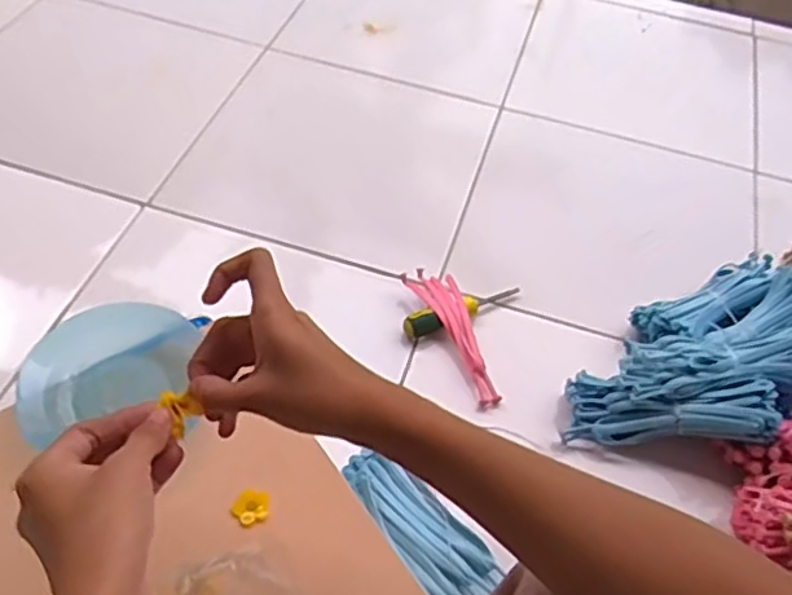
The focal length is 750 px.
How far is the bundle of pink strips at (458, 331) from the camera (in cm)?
88.7
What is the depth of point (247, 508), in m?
0.49
